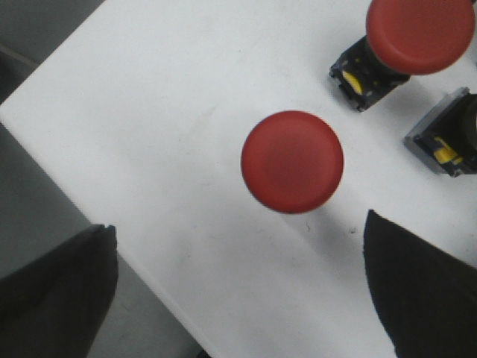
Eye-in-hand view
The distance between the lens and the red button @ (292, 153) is 13.9 centimetres.
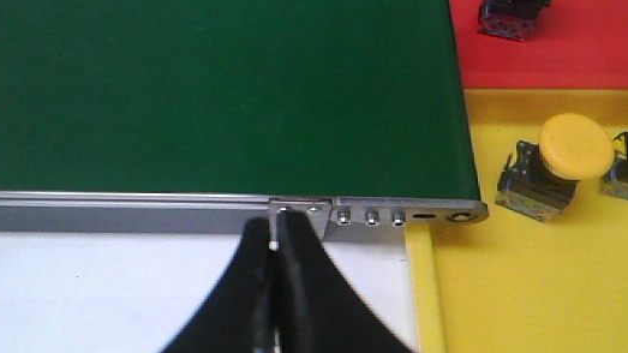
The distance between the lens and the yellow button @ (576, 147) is 30.8 centimetres.
